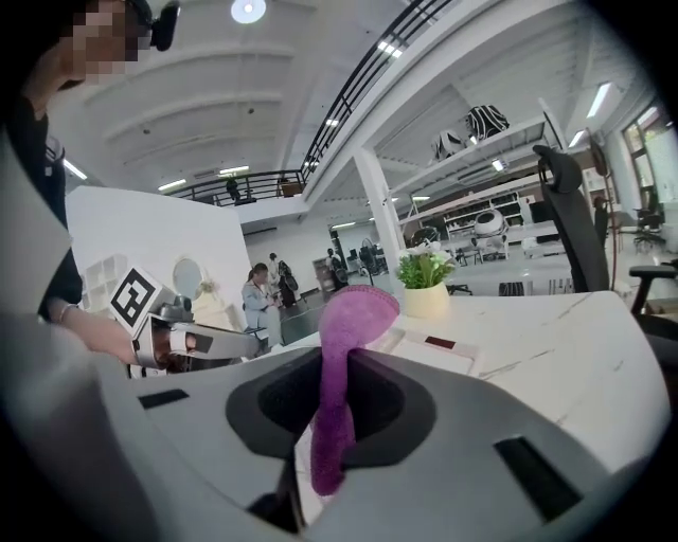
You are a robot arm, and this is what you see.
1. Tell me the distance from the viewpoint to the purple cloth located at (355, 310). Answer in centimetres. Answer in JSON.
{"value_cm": 10.4}
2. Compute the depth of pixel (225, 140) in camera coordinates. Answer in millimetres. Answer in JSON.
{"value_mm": 3933}
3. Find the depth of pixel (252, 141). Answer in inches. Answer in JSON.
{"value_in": 180.8}
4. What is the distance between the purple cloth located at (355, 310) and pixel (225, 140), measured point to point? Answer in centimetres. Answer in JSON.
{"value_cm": 709.9}
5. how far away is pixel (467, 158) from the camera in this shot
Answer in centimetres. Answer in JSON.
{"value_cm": 110.1}
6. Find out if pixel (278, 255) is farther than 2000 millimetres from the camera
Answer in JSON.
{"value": true}
